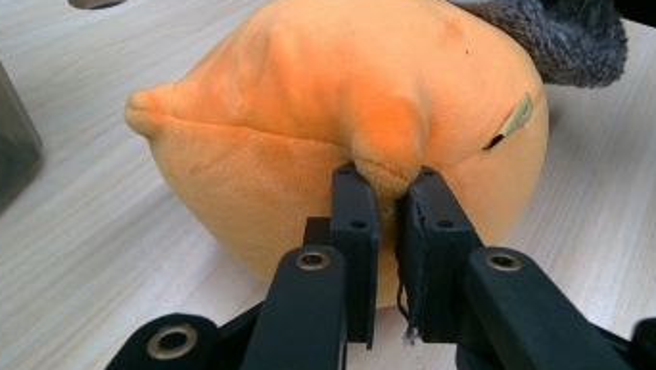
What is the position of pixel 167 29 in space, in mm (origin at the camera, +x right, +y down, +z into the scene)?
(-119, -116, 312)

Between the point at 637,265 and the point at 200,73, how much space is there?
0.658 ft

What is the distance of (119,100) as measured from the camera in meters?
0.257

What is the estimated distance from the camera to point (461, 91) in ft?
0.329

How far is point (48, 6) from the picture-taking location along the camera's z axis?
0.333 meters

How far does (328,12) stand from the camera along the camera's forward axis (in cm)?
10.8

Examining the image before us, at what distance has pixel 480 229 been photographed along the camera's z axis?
0.387 ft

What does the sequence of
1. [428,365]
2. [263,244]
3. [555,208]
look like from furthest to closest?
[555,208] → [428,365] → [263,244]

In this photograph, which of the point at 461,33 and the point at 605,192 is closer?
the point at 461,33

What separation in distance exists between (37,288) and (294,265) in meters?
0.159

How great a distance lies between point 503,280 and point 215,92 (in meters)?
0.089

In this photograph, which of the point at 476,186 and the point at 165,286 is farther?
the point at 165,286

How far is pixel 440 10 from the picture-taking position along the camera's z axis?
11.8 centimetres

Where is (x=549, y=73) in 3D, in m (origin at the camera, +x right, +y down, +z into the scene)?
(0.094, -0.047, 0.171)

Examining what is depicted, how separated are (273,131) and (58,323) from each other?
0.128m

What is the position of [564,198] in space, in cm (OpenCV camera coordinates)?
(12.2, 0.7, 20.8)

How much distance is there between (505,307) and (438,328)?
0.078 feet

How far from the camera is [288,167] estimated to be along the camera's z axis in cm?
10.7

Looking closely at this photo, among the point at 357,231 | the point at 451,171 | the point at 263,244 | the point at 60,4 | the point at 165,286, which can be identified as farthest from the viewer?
the point at 60,4

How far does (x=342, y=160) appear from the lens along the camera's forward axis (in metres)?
0.105

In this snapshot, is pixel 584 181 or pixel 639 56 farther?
pixel 639 56

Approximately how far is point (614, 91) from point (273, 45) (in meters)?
0.264

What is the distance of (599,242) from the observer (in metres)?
0.190
